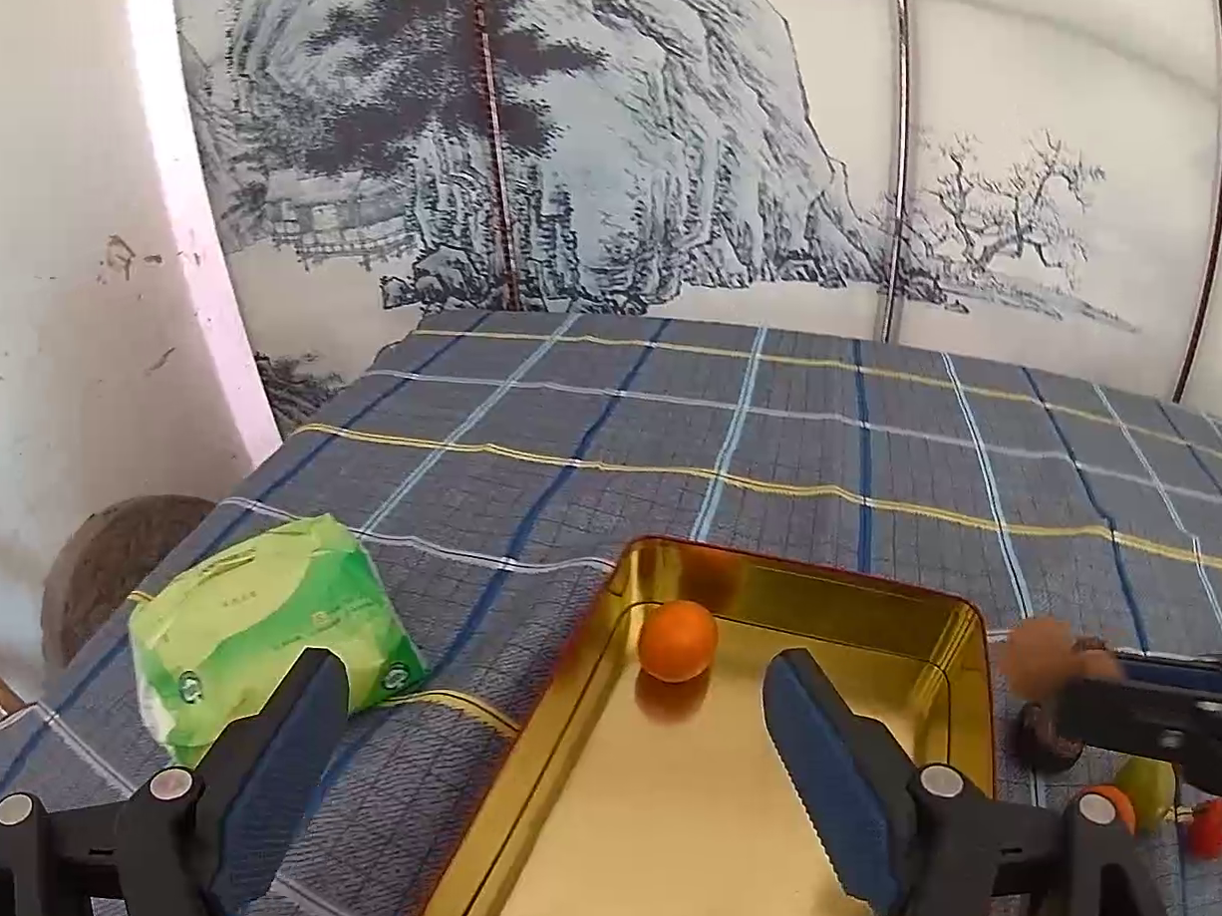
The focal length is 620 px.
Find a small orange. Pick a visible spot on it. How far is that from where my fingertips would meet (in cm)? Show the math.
Where the fingertips would meet: at (555, 652), depth ≈ 13.1 cm
Small orange: at (679, 630), depth ≈ 26.4 cm
Forward = object depth - fingertip depth = 26.4 - 13.1 = 13.3 cm
Right of the fingertips ≈ 5.5 cm
Down from the fingertips ≈ 2.6 cm
Distance = √(forward² + right² + down²) = √(13.3² + 5.5² + 2.6²) = 14.6 cm
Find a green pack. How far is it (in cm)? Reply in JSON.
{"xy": [213, 643], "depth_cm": 23.8}
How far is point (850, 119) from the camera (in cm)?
55.4
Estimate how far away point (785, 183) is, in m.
0.62
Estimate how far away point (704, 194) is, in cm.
65.9
